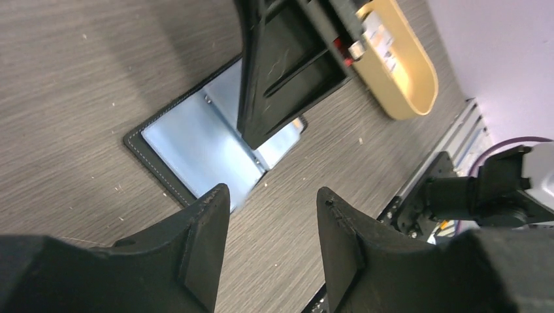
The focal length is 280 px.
Report the depth value at the surface at (149, 126). 8.4 inches
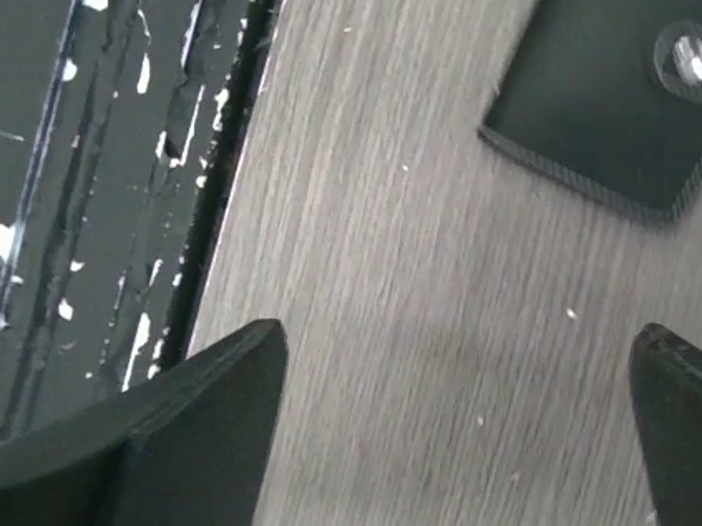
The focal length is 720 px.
Report the depth value at the surface at (586, 24). 8.1 inches
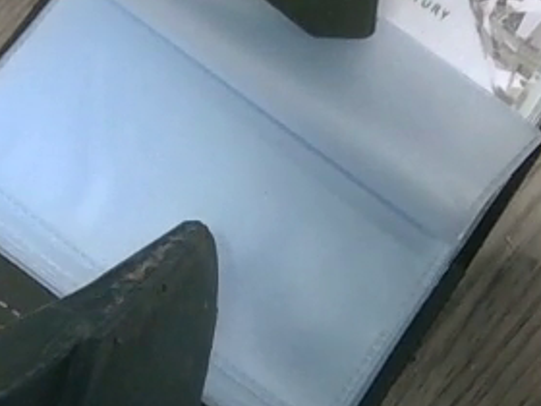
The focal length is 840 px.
Report the depth value at the surface at (254, 142). 6.3 inches
